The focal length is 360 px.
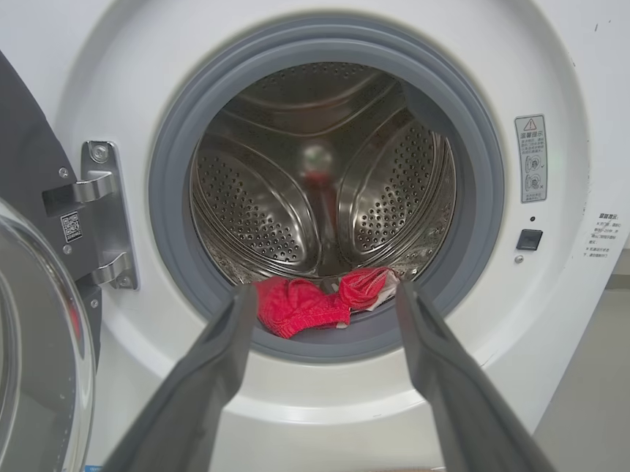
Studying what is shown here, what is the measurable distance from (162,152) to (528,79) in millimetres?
299

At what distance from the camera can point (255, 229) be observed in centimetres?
67.5

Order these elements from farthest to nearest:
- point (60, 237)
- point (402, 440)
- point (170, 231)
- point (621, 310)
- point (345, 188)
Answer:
point (621, 310), point (345, 188), point (402, 440), point (170, 231), point (60, 237)

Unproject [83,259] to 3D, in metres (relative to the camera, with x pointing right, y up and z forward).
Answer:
(-0.176, -0.018, 0.274)

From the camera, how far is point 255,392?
0.40 metres

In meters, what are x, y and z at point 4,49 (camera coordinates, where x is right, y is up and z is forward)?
(-0.215, 0.129, 0.240)

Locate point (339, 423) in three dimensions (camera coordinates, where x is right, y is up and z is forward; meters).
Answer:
(0.027, -0.211, 0.400)

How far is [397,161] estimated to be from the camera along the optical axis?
632 millimetres

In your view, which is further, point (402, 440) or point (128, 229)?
point (402, 440)

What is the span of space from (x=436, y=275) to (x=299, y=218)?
0.35 m

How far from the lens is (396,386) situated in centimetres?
40.5

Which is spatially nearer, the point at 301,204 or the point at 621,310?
the point at 301,204

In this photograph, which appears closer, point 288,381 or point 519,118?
point 519,118

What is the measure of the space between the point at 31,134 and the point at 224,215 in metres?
0.44

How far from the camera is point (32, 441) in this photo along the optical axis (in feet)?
0.69

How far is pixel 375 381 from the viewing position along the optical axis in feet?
1.32

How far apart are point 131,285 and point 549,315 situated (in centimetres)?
41.2

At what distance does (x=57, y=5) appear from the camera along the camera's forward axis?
9.10 inches

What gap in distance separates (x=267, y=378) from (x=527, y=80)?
0.38 m

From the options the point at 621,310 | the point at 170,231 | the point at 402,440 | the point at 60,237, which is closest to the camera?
the point at 60,237

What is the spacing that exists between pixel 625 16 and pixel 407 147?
38.2cm

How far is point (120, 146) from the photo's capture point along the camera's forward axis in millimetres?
287

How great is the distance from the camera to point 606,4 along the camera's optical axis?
0.797 ft
